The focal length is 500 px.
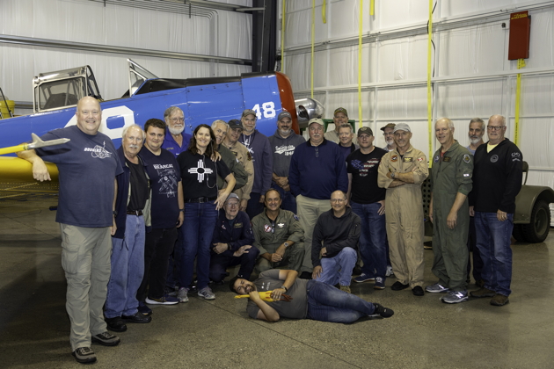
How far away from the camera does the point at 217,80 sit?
702 centimetres

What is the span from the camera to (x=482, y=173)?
4820 mm

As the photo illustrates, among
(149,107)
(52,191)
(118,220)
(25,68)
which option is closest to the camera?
(118,220)

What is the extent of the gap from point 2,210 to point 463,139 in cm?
1113

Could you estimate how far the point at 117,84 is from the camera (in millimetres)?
15039

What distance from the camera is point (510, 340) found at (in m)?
3.77

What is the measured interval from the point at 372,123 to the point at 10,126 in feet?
31.5

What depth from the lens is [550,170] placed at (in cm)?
1010

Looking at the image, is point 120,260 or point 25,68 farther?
point 25,68

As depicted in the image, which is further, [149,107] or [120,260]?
[149,107]

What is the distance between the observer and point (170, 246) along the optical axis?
446 cm

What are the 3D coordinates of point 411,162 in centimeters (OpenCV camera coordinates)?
(138, -23, 510)

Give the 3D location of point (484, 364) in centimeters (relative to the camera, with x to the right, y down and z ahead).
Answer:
(138, 120, 331)

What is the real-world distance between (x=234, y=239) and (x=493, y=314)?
2583 millimetres

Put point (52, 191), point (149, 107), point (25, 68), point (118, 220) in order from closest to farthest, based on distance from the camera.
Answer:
point (118, 220) → point (52, 191) → point (149, 107) → point (25, 68)

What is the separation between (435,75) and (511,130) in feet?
8.05

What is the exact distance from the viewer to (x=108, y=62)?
14812mm

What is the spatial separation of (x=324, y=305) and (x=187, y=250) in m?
1.43

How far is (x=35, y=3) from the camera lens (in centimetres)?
1369

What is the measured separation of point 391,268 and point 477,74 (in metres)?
7.10

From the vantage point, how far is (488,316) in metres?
4.34

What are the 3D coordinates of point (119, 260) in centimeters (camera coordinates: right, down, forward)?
(-125, 60, 393)

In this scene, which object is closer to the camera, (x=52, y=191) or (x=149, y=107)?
(x=52, y=191)
